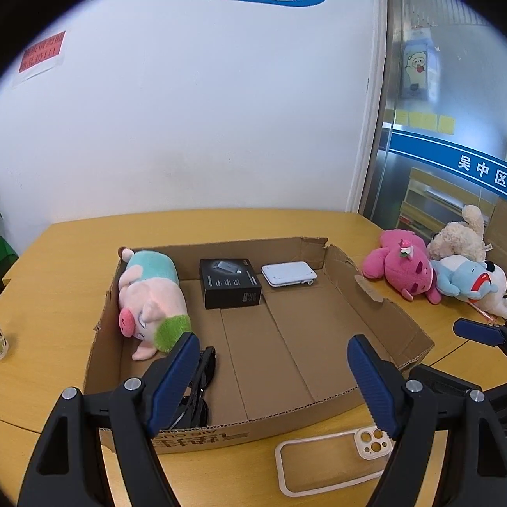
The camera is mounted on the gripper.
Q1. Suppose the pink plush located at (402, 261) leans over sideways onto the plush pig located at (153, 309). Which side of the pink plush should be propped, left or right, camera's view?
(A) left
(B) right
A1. A

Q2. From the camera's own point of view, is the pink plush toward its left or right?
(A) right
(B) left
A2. A

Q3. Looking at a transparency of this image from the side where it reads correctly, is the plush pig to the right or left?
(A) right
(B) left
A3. B

